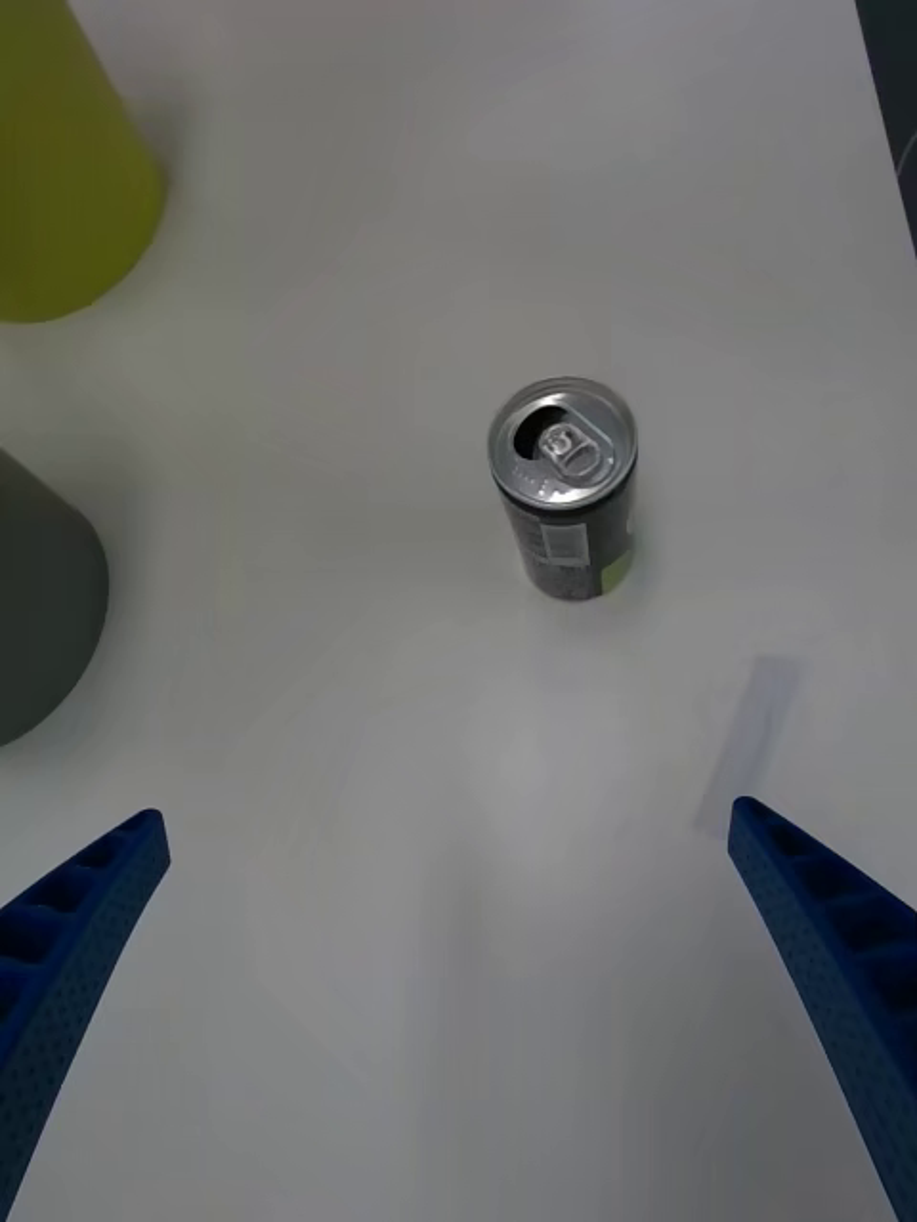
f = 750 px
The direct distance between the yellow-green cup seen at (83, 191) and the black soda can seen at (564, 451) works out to 35.0 centimeters.
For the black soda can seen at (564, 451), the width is 4.7 centimeters.
